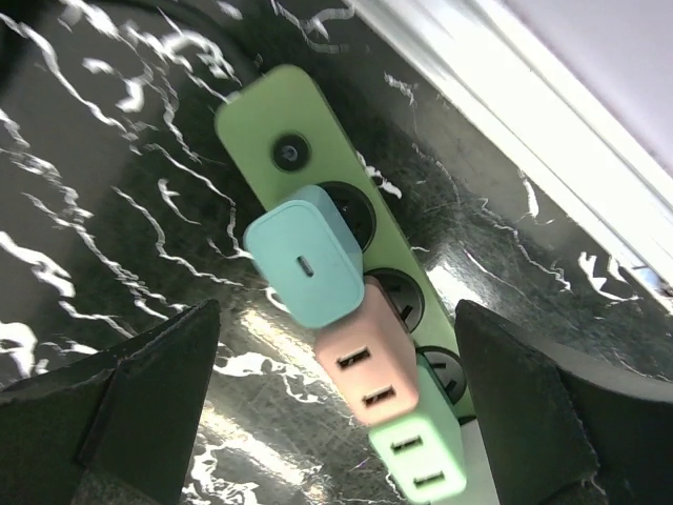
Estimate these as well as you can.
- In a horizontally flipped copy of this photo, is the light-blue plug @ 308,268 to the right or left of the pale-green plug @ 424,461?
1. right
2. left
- 1. right
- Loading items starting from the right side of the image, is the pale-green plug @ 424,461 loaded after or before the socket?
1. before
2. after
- 1. before
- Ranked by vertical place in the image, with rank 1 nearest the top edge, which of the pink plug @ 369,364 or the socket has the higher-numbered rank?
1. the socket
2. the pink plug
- 2. the pink plug
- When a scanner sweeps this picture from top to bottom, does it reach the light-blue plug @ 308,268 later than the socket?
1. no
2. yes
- 2. yes
